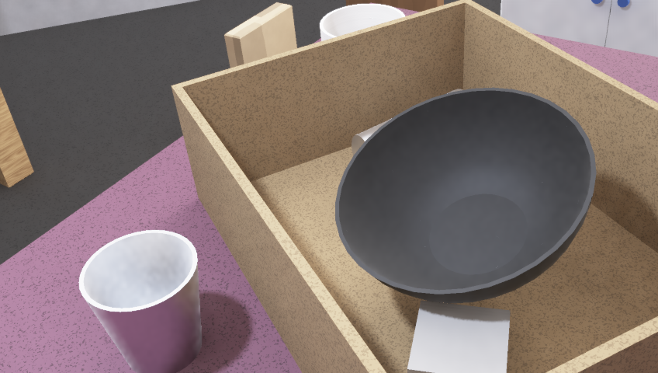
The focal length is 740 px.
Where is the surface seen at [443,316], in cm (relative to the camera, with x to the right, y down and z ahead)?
(7.3, 8.3, 47.0)

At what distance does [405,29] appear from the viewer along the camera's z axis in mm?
693

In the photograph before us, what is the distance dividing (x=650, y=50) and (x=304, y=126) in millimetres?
1361

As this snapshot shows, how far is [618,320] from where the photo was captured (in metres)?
0.529

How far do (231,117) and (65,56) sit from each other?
2.345 metres

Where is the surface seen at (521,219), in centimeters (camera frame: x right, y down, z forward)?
(14.0, 2.4, 53.9)

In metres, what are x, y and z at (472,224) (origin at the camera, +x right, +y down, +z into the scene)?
(0.108, 0.029, 0.551)

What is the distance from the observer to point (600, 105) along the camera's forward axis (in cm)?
58.4

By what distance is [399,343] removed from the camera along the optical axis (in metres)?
0.529

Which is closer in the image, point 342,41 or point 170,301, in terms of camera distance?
point 170,301

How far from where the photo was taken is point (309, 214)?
2.152 ft

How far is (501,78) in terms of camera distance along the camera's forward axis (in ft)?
2.281

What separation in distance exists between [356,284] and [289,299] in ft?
0.376

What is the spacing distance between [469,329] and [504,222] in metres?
0.111

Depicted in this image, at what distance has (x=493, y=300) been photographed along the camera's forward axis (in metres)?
0.555

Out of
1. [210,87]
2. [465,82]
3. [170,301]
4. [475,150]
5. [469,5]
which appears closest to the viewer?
[170,301]

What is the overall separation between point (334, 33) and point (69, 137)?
171.7cm

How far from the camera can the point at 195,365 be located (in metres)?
0.533

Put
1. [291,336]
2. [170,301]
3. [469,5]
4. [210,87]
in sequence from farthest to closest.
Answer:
1. [469,5]
2. [210,87]
3. [291,336]
4. [170,301]

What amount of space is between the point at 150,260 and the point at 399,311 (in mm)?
189

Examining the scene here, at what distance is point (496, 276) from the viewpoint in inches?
20.22

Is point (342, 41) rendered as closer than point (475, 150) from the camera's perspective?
No

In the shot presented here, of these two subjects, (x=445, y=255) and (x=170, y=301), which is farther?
(x=445, y=255)
